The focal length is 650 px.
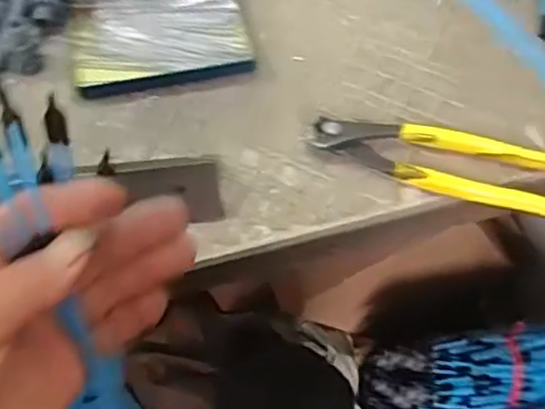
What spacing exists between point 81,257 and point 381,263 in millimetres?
578

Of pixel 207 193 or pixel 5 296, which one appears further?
pixel 207 193

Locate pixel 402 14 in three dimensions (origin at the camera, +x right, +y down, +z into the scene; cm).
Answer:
(10.1, -14.8, 50.4)

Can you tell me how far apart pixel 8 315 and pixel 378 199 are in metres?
0.240

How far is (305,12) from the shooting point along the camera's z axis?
0.494 metres

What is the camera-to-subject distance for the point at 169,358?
3.157 ft

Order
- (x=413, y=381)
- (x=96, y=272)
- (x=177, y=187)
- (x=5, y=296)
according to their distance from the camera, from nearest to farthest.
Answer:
1. (x=5, y=296)
2. (x=96, y=272)
3. (x=177, y=187)
4. (x=413, y=381)

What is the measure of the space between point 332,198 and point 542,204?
5.17 inches

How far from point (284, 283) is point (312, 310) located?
0.055m

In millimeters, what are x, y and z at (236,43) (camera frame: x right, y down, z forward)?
(-26, -116, 466)

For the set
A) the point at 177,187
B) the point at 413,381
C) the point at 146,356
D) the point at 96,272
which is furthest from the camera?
the point at 146,356

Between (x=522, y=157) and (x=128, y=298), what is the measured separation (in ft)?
0.911

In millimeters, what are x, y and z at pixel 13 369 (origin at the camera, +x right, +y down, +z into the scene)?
(-97, 62, 241)

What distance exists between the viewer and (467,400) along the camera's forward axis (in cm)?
72.7

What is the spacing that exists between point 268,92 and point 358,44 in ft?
0.283

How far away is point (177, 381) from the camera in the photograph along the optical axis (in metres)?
0.967

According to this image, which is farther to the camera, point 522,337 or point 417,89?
point 522,337

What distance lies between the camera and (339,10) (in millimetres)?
505

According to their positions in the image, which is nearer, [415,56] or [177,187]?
[177,187]

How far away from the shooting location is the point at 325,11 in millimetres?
499

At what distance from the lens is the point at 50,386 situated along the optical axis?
10.11 inches

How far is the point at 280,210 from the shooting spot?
1.319ft

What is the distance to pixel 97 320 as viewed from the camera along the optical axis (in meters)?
0.276
